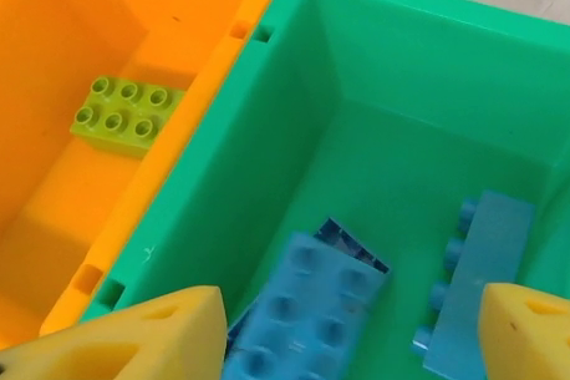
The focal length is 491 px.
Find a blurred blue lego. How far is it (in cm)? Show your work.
Location: (294, 332)
Edges: (247, 310), (352, 355)
Size in pixels = sqrt((352 - 247)**2 + (355 - 310)**2) = 114 px
Physical size ~ 3.5 cm
Depth = focal length * physical size / size in pixels = 491 * 3.5 / 114 = 15.1 cm
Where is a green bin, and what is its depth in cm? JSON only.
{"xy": [448, 12], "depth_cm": 15.5}
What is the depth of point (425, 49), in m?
0.17
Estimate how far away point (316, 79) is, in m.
0.20
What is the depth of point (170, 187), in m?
0.14
